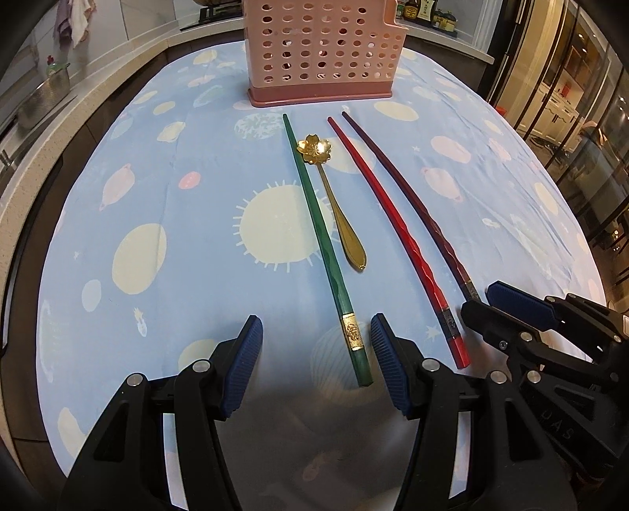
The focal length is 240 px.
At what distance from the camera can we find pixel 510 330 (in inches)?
3.55

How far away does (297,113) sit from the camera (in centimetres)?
22.0

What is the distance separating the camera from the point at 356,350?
0.119 meters

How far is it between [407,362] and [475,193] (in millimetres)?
183

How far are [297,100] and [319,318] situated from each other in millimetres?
233

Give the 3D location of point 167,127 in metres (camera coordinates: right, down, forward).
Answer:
(-0.167, -0.144, 0.208)

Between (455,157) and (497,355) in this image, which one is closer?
(497,355)

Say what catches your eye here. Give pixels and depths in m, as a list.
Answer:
- pink perforated holder (320,51): 0.187 m
- gold flower-bowled spoon (334,200): 0.166 m
- red chopstick (404,232): 0.154 m
- dark maroon chopstick (418,206): 0.166 m
- green chopstick (322,244): 0.148 m

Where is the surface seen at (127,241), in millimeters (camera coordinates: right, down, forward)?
(-141, -11, 142)

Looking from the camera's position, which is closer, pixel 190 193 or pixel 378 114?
pixel 190 193

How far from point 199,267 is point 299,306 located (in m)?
0.066

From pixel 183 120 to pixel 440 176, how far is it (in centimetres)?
27.6

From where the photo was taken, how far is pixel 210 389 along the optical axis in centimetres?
6.8

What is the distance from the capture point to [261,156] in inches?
7.27

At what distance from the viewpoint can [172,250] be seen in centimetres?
14.1

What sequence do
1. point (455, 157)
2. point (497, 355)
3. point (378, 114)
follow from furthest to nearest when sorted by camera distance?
1. point (378, 114)
2. point (455, 157)
3. point (497, 355)

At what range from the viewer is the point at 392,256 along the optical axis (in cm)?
14.8

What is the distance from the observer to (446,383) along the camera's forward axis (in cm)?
6.4
